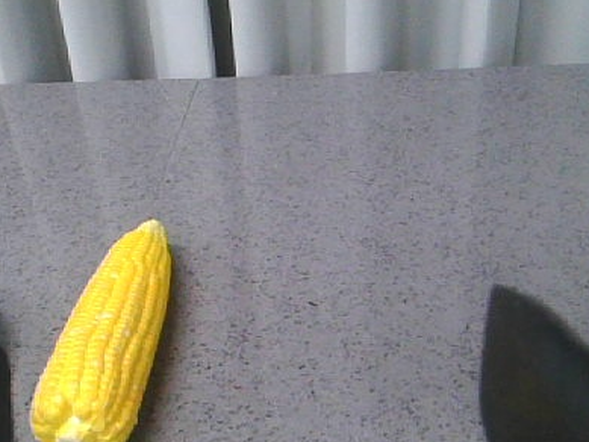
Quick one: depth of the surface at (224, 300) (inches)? 18.3 inches from the camera.
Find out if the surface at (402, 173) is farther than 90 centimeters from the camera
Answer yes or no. No
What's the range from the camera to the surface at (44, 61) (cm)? Its depth is about 79.0 centimeters.
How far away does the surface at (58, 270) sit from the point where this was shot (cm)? 49.6 centimeters.
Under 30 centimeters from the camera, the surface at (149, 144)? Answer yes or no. No
